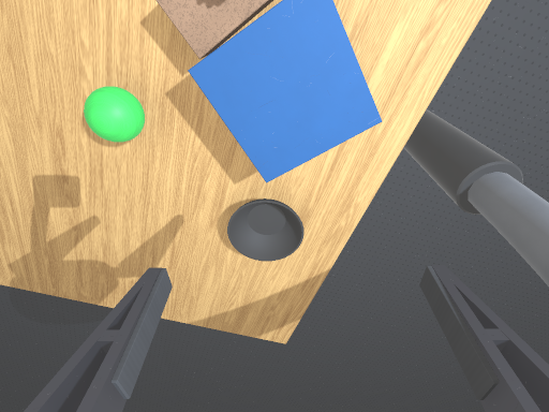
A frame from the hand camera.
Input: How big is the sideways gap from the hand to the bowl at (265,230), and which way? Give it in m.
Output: The side-to-side move that centers the gripper on the bowl is 0.027 m left.
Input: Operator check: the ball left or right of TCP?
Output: To grasp the ball, the jaws have to slide left.
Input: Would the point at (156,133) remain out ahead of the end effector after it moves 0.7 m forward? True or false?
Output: false
